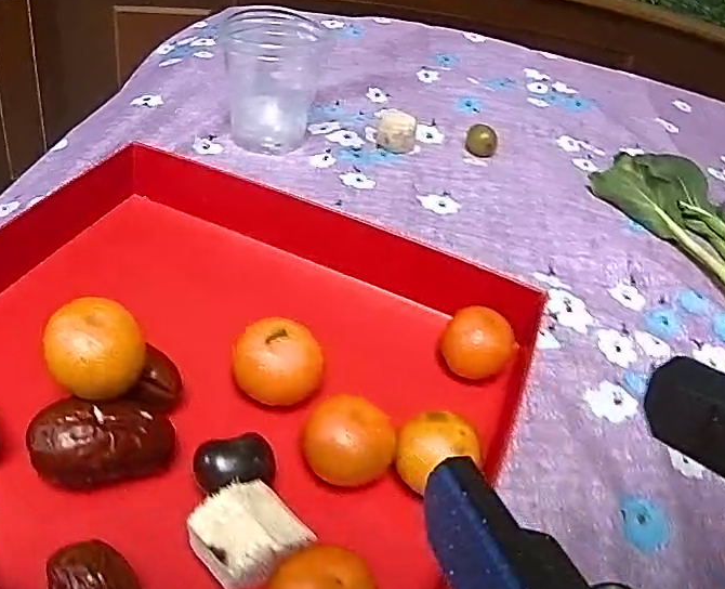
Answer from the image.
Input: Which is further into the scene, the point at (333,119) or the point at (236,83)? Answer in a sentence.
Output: Comparing how far the point at (333,119) and the point at (236,83) are from the camera, the farther is the point at (333,119).
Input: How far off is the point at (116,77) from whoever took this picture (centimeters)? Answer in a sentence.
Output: The camera is separated from the point at (116,77) by 140.8 cm.
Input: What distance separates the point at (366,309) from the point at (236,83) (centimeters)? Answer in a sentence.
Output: Taking depth into account, the point at (366,309) and the point at (236,83) are 19.6 cm apart.
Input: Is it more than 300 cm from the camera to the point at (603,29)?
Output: no
